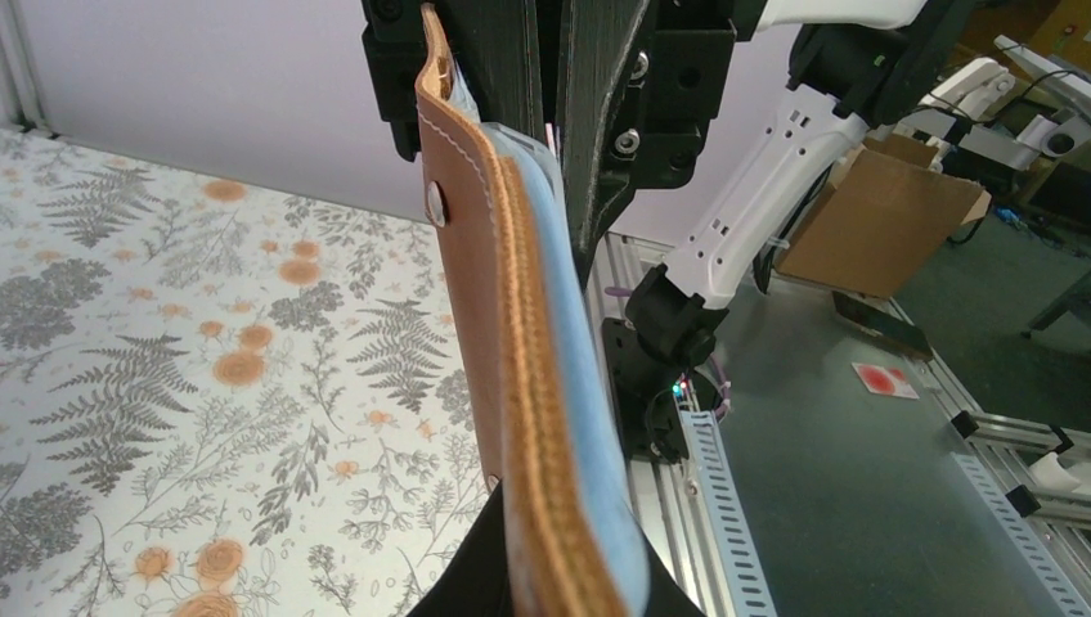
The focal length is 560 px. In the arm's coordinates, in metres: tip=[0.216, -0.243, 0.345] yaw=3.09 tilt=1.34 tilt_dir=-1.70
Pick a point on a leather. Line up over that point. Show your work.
Leather: pixel (562, 585)
Going straight down, the gripper lands: below the picture
Error right in the picture ~ -0.008 m
Error up in the picture ~ -0.025 m (measured parallel to the ground, though from here the point appears above the landing spot)
Picture right, in the arm's axes = (cos(yaw), sin(yaw)) = (cos(3.09), sin(3.09)) = (-0.999, 0.052)
Picture up, in the arm's axes = (-sin(yaw), cos(yaw)) = (-0.052, -0.999)
Move = error right * picture right + error up * picture up = -0.008 * (-0.999, 0.052) + (-0.025) * (-0.052, -0.999) = (0.009, 0.025) m
Goal = tip + move = (0.216, -0.243) + (0.009, 0.025) = (0.225, -0.218) m
Length of the move = sqrt(0.009**2 + 0.025**2) = 0.027 m
Lined up to begin with (within 0.02 m)? 0.027 >= 0.02, so no
